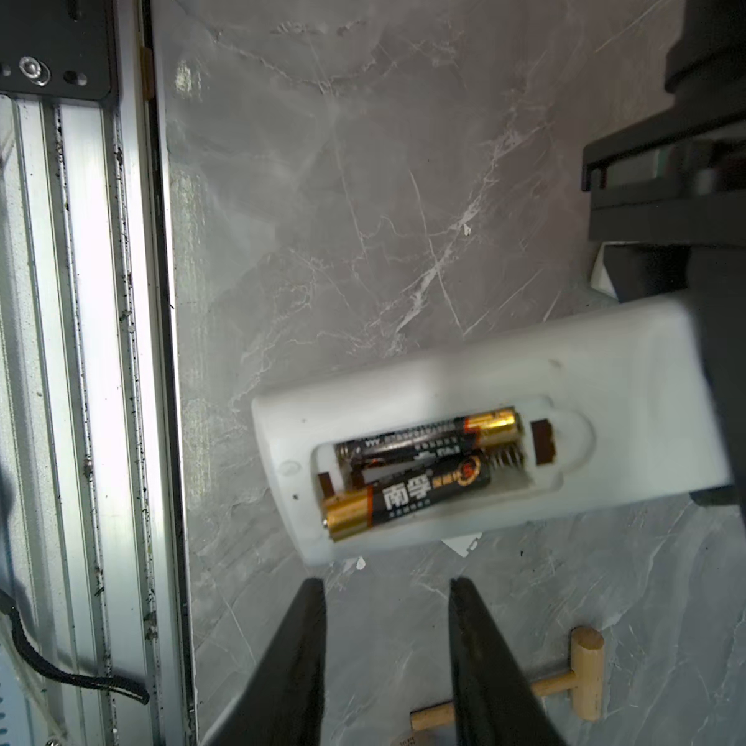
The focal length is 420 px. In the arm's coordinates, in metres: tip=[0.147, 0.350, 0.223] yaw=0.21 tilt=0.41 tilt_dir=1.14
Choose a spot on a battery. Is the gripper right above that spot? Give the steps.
Battery: at (390, 498)
Spot straight below the gripper: (374, 556)
Error right in the image: about 0.004 m
Error up in the image: about 0.017 m
Image right, in the arm's axes = (cos(yaw), sin(yaw)) = (cos(0.21), sin(0.21)) = (0.978, 0.208)
Image up, in the arm's axes = (-sin(yaw), cos(yaw)) = (-0.208, 0.978)
Move = error right * image right + error up * image up = 0.004 * (0.978, 0.208) + 0.017 * (-0.208, 0.978) = (0.000, 0.017) m
Target = tip + move = (0.147, 0.350) + (0.000, 0.017) = (0.147, 0.367) m
Distance to move = sqrt(0.000^2 + 0.017^2) = 0.017 m
Lined up (within 0.02 m)? 0.017 < 0.02, so yes
